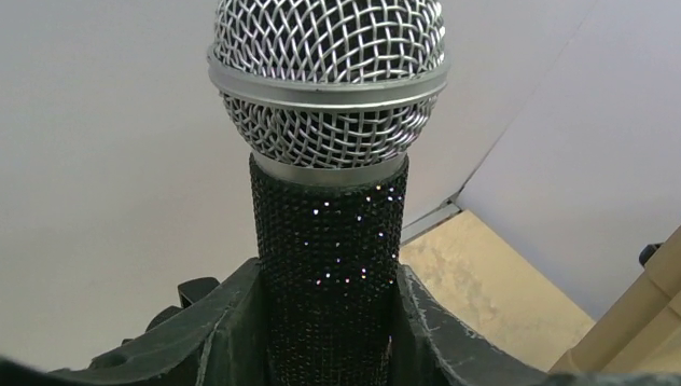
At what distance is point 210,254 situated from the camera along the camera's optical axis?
1.388 ft

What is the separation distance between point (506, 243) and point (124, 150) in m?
0.760

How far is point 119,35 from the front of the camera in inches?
9.07

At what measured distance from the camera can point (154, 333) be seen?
8.8cm

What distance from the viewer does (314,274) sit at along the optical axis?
115mm

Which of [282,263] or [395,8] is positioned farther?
[282,263]

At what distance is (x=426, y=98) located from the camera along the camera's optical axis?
9.7 centimetres

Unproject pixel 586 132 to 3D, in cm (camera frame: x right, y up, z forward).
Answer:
(40.9, 10.1, 75.2)

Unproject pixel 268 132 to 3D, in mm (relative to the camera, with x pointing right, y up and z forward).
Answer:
(-15, 13, 100)

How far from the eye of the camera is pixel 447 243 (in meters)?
0.805

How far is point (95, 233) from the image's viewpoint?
0.308 metres

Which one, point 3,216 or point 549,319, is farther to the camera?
point 549,319

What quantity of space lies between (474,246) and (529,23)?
0.401 m

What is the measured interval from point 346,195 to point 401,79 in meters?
0.030

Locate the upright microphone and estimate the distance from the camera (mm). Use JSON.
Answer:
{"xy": [329, 95], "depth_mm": 89}

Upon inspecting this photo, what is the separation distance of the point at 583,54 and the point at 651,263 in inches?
21.58

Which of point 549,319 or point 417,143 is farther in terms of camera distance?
point 549,319

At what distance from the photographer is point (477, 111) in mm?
662
